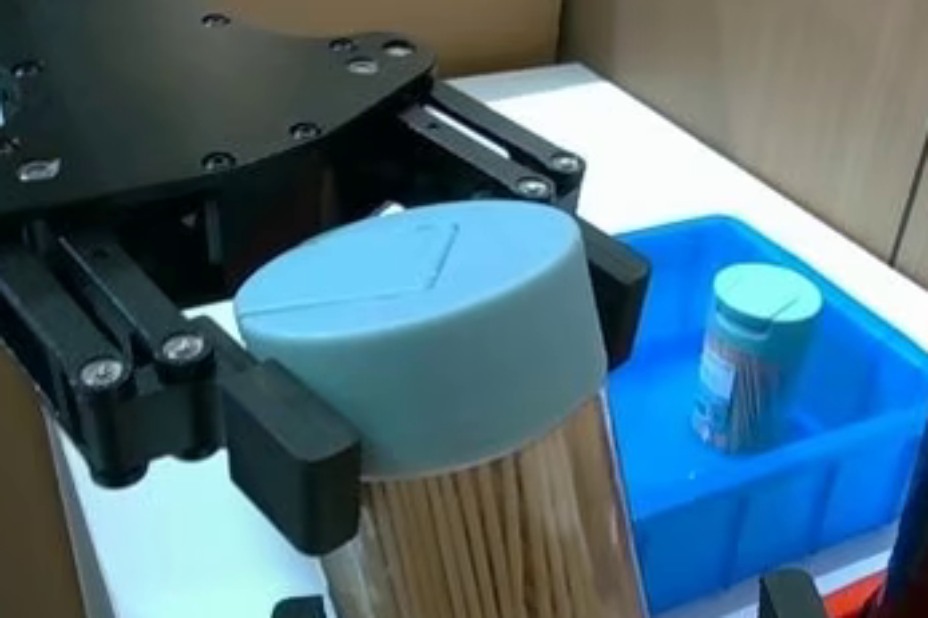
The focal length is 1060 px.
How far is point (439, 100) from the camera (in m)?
0.191
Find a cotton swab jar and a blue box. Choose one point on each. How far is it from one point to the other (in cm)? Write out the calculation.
Cotton swab jar: at (485, 592), depth: about 14.0 cm
Blue box: at (718, 523), depth: about 39.9 cm
Offset in the image plane: about 9.4 cm
Depth offset = 39.9 - 14.0 = 25.9 cm
Total distance = sqrt(offset in the image plane^2 + depth offset^2) = sqrt(9.4^2 + 25.9^2) = 27.6 cm
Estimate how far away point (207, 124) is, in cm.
16.7
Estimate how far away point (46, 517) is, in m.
0.881
